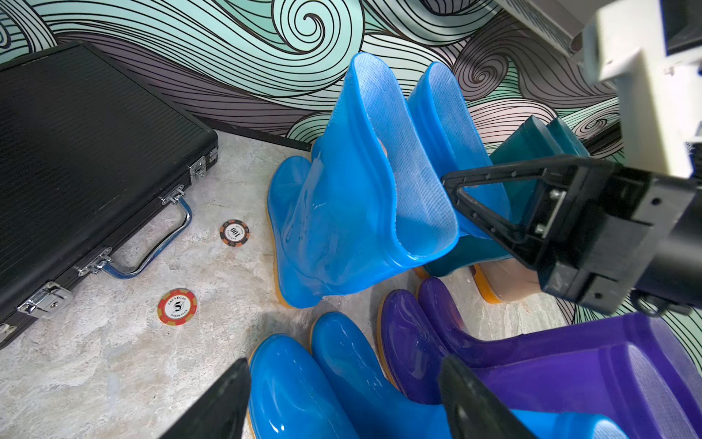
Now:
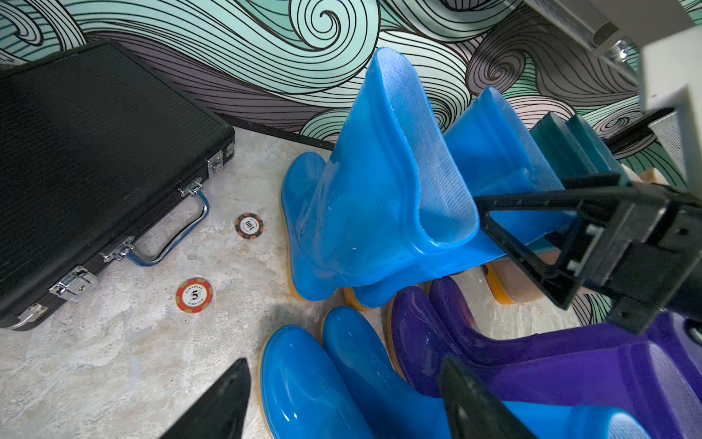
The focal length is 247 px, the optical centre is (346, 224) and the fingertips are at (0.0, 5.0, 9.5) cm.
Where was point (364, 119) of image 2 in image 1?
[342, 126]
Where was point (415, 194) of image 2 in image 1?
[391, 205]
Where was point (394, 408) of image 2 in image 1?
[384, 416]
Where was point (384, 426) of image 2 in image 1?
[373, 435]
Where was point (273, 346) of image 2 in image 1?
[260, 357]
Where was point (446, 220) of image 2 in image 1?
[428, 229]
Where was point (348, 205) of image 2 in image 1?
[330, 213]
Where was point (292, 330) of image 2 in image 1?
[280, 339]
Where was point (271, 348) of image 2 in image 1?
[258, 358]
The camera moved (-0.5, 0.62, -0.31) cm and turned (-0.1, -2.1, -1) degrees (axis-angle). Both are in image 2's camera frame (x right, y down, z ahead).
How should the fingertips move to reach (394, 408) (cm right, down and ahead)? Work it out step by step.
Same point in image 1: (384, 416)
Lens distortion: small
Without the rotation = (384, 416) rotated by (0.1, 2.1, 1) degrees = (390, 417)
Parallax in y = 417 - 408 = 9 px, too small to triangulate
Estimated depth ≈ 26.5 cm
Right of the camera ≈ 5.2 cm
Down from the camera ≈ 18.5 cm
Offset = (right, down, depth) - fingertips = (5.2, 18.5, 26.5) - (0.0, 5.0, 9.5) = (5.2, 13.5, 17.0) cm
Between the fingers? no
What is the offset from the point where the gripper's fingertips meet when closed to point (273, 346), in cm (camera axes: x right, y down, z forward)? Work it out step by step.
Same point in image 1: (260, 357)
Lens distortion: small
Without the rotation = (260, 357) rotated by (0.1, 2.1, 1) degrees = (268, 353)
Parallax in y = 353 - 346 = 7 px, too small to triangulate
Estimated depth ≈ 28.4 cm
Right of the camera ≈ -8.4 cm
Down from the camera ≈ 13.2 cm
Offset = (right, down, depth) - fingertips = (-8.4, 13.2, 28.4) - (0.0, 5.0, 9.5) = (-8.4, 8.2, 18.9) cm
Between the fingers? no
